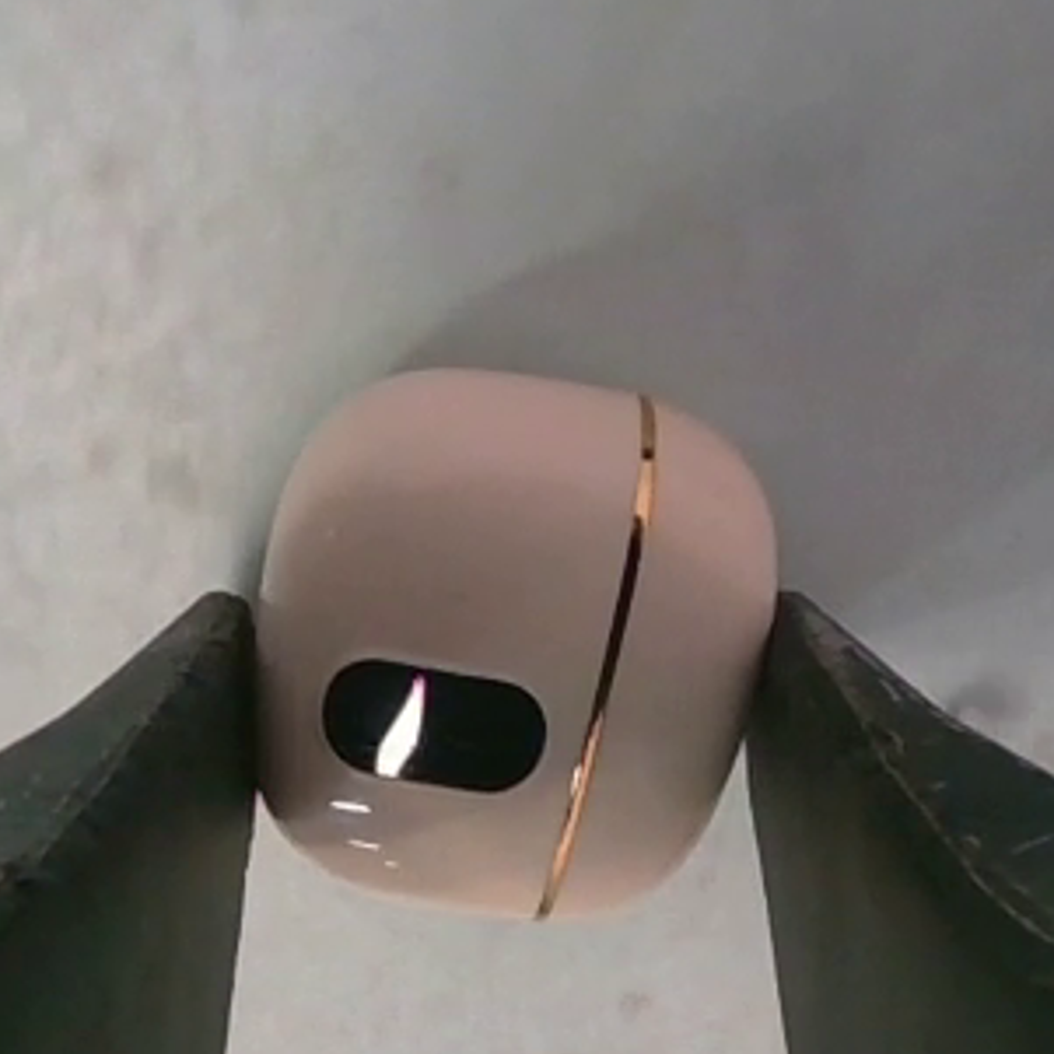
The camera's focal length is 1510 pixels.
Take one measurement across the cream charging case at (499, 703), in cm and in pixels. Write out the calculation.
Physical span ≈ 4.8 cm
Edges: (468, 907), (550, 384)
Apparent span = √((550 - 468)² + (907 - 384)²) = 529 px
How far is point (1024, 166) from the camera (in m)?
0.129
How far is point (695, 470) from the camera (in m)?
0.126
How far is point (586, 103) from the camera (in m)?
0.127
